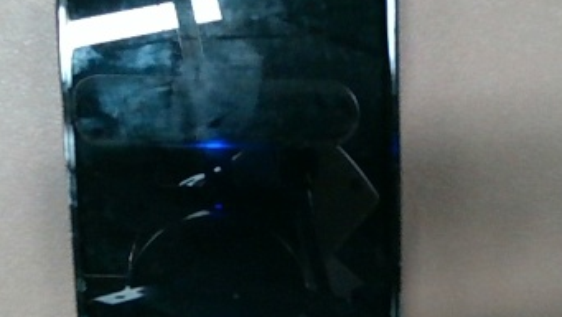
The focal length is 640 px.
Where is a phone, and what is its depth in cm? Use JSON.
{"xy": [231, 89], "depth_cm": 13.6}
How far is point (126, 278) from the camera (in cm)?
13.9
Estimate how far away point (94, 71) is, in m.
0.135
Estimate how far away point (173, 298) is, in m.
0.140
